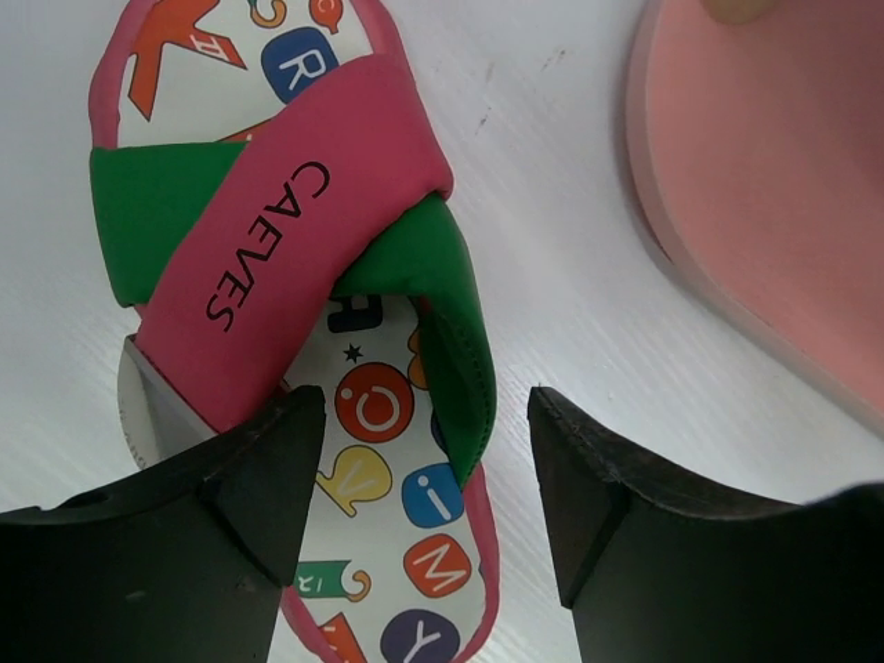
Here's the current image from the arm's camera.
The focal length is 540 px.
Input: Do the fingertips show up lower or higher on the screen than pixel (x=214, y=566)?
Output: Higher.
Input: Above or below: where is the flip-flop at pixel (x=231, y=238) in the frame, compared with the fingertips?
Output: Above.
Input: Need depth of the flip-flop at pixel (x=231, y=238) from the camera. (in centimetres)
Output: 12.8 centimeters.
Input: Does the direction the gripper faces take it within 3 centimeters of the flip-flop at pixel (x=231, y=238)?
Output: Nope.
